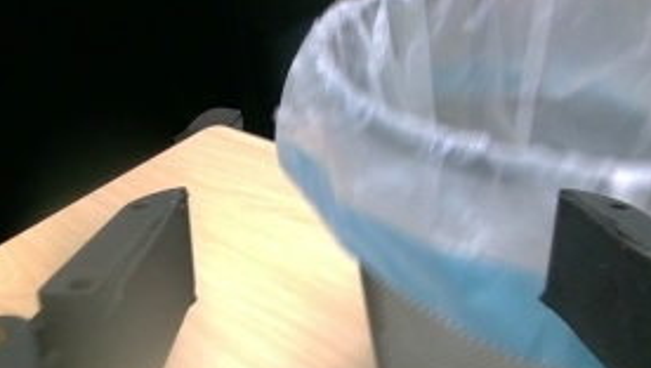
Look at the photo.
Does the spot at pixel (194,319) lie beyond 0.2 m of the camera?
Yes
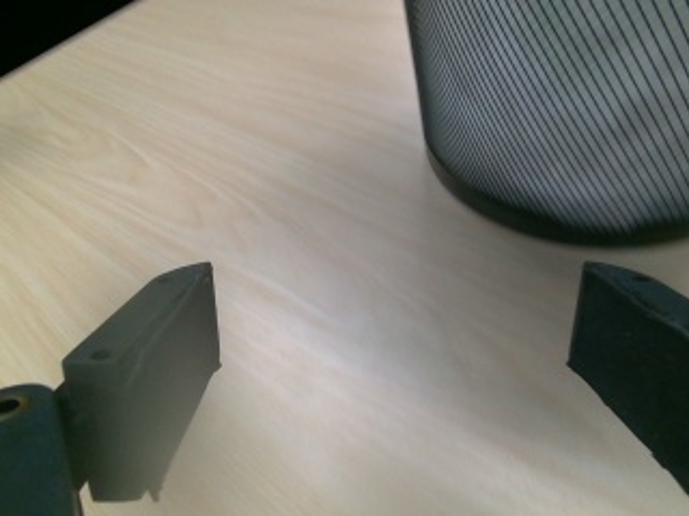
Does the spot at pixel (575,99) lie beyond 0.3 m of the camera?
No
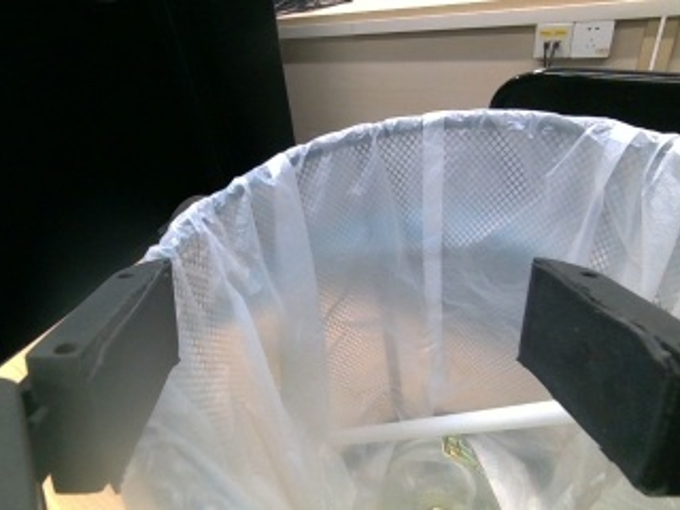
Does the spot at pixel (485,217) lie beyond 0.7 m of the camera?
No
